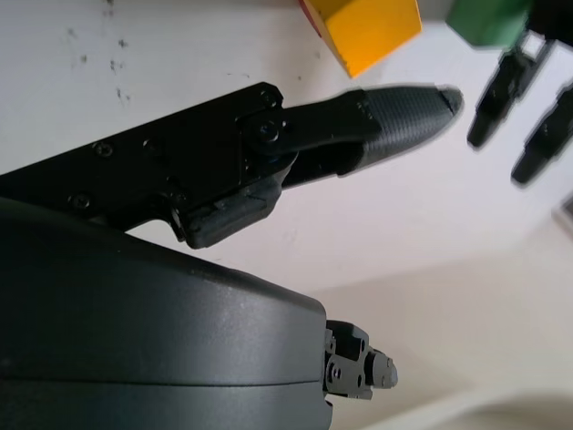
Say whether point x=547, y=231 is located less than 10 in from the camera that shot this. nope
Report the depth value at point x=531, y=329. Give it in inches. 32.1 in
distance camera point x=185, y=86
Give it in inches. 11.7 in
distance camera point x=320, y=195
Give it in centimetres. 47.1 cm
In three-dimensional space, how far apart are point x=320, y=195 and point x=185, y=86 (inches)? 9.0 in
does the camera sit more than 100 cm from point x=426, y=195 nope
